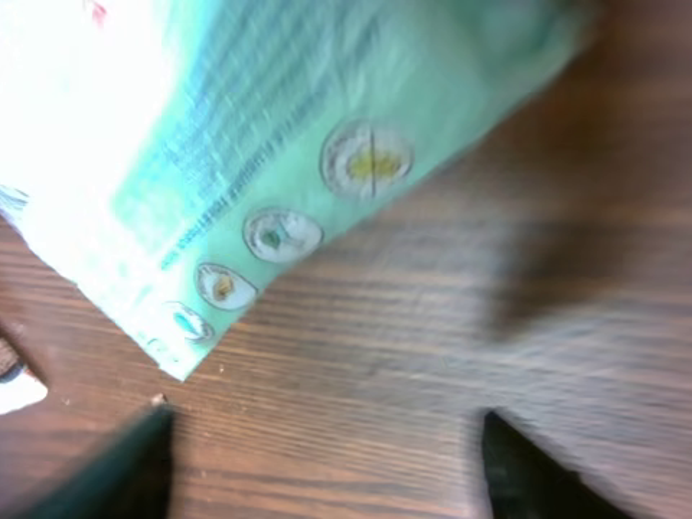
1. From where this photo was taken, how far away is the point at (121,94)? Report lengths in mm. Format: JSON
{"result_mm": 75}
2. How much is the distance from the point at (646,315) to the point at (241,476)? Report lengths in mm. Format: JSON
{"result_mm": 144}
3. Find the distance between the point at (137,297) and the point at (214,405). Report lengths in mm. Format: JSON
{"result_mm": 66}
4. Checking: how far is the point at (178,240) from my camera right now? Report lengths in mm. Format: JSON
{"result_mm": 87}
5. I need to know which of the point at (241,476) and the point at (646,315) is farther from the camera. Format: JSON
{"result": "point at (241,476)"}
6. The point at (214,405) is less than 250 mm from camera, true? Format: JSON
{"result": true}
7. Any idea how far the point at (426,335) is from the point at (121,94)? Report lengths in mm. Format: JSON
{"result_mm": 81}
